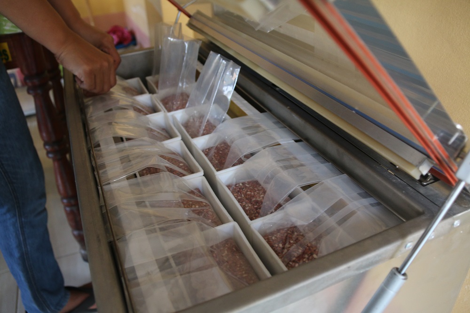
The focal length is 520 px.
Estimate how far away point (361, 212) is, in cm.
88.2
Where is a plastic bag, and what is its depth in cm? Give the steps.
Pixel: (325, 221)
Edge pixels: (265, 239), (381, 204)
Apparent size = sqrt((381 - 265)^2 + (239 - 204)^2) = 121 px
Actual size ≈ 21.0 cm
Depth = focal length * actual size / apparent size = 520 * 21.0 / 121 = 90.2 cm
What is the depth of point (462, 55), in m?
0.933
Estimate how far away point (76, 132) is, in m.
1.088
